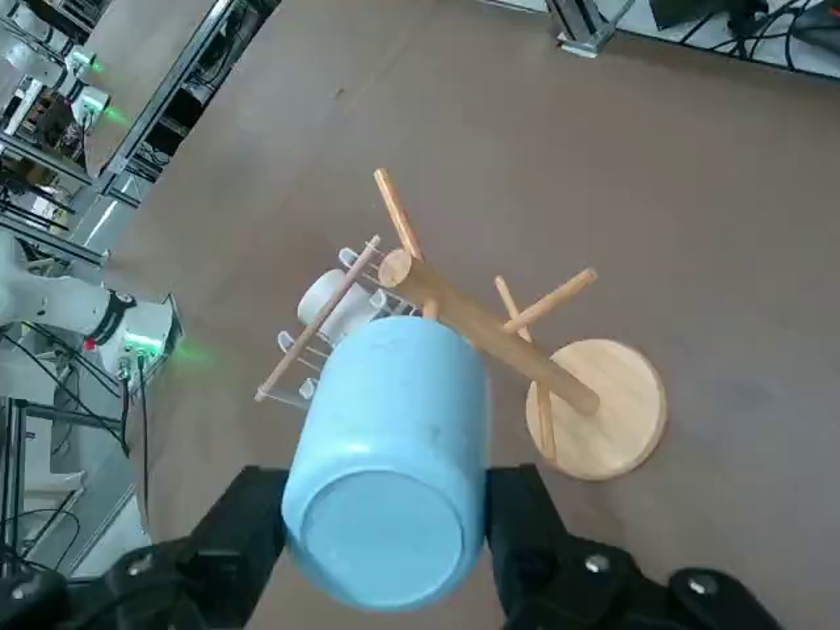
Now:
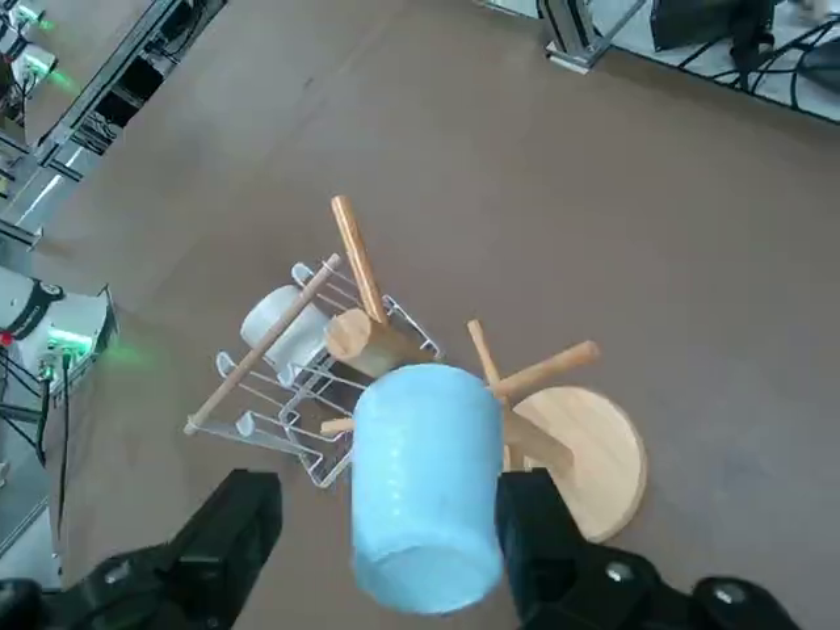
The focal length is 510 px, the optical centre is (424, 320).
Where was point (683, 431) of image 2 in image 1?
[697, 368]
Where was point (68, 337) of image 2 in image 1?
[141, 341]
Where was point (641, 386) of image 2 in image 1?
[657, 333]
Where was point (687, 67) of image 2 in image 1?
[688, 42]
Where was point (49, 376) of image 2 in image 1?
[127, 376]
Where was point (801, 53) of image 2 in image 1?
[792, 17]
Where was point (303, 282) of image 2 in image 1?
[349, 264]
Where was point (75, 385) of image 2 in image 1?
[149, 383]
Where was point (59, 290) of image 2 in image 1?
[131, 298]
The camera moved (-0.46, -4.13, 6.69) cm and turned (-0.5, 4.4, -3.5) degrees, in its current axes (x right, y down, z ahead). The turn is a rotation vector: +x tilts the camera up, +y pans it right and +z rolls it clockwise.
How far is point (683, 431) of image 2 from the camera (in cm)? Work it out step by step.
Same point in image 1: (697, 368)
Lens distortion: small
Without the rotation = (697, 368) rotated by (0.5, -4.4, 3.5) degrees = (645, 377)
Shift in y = 377 - 431 = -54 px
Pixels from centre = 377 - 320 = 57 px
Depth = (focal length * move down - pixels from centre * move ahead) / shift = (510 * (-4.13) - 57 * 6.69) / (-54) = (-2106.3 - 381.33) / (-54) = -2487.63 / (-54) = 46.1 cm
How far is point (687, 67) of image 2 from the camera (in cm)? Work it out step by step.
Same point in image 1: (688, 42)
Lens distortion: small
Without the rotation = (688, 42) rotated by (0.5, -4.4, 3.5) degrees = (657, 62)
Shift in x = 657 - 687 = -30 px
Pixels from centre = 657 - 424 = 233 px
Depth = (focal length * move right - pixels from centre * move ahead) / shift = (510 * (-0.46) - 233 * 6.69) / (-30) = (-234.6 - 1558.77) / (-30) = -1793.37 / (-30) = 59.8 cm
